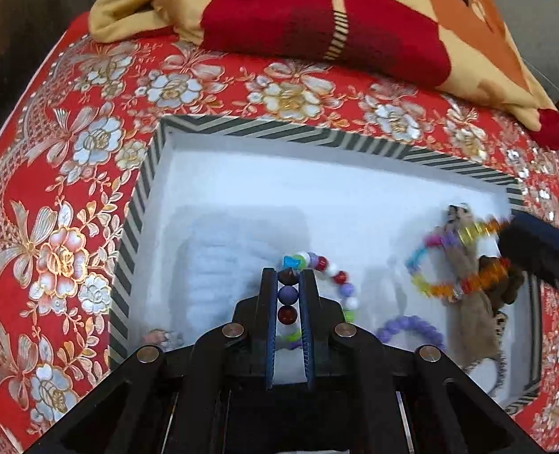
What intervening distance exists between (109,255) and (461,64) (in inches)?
15.88

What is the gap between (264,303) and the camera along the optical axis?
98 millimetres

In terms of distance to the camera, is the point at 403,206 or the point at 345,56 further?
the point at 345,56

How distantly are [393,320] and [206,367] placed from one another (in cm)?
14.7

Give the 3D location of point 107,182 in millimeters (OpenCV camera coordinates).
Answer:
(-130, -32, 178)

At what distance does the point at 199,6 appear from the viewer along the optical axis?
0.201 metres

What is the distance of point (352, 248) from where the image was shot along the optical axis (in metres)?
0.187

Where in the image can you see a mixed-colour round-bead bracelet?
[343,278]

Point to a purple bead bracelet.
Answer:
(412,325)

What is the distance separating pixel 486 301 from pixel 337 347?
164 millimetres

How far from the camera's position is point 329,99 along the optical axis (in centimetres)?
23.4

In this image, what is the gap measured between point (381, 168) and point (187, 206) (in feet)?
0.496

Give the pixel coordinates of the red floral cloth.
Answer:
(43, 211)

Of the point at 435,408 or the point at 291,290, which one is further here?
the point at 291,290

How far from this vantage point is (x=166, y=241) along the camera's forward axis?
0.169 metres

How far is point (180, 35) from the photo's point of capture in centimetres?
23.4

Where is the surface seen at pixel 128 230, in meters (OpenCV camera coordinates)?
(-0.084, 0.003, 0.137)

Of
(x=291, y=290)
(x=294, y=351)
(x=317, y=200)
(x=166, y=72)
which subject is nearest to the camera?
(x=291, y=290)

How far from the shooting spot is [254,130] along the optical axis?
0.177 metres

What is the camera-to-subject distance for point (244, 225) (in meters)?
0.180
